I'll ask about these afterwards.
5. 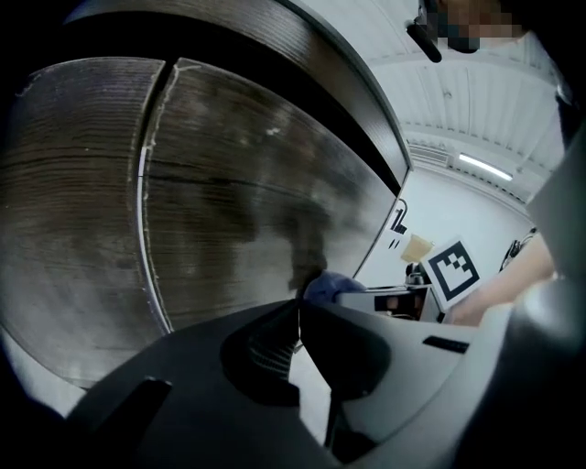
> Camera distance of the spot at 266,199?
105 millimetres
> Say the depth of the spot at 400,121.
2182 millimetres
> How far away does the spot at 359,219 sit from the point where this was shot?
203 millimetres
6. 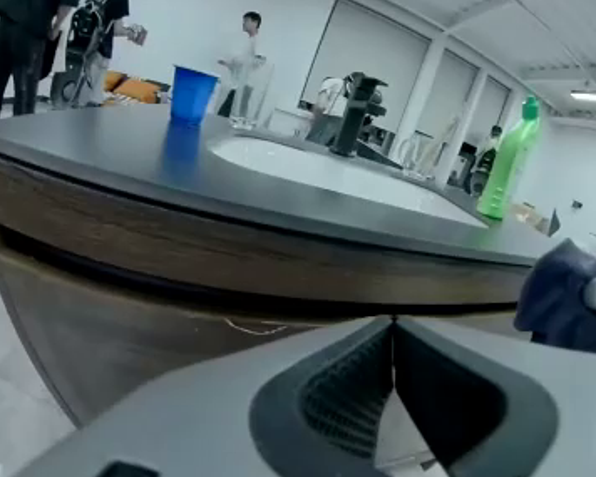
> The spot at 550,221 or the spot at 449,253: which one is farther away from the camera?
the spot at 550,221
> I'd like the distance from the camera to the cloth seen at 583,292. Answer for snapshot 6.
115 millimetres
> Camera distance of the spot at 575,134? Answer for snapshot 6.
2453 millimetres
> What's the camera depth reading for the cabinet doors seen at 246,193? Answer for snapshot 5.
94 millimetres
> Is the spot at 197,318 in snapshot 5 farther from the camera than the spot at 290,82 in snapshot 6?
no
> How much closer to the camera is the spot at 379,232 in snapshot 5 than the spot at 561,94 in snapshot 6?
1934 millimetres
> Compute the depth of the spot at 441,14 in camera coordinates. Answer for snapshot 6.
2304 millimetres
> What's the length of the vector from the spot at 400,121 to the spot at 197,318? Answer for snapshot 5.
4233 millimetres
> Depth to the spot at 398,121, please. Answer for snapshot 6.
3363 millimetres
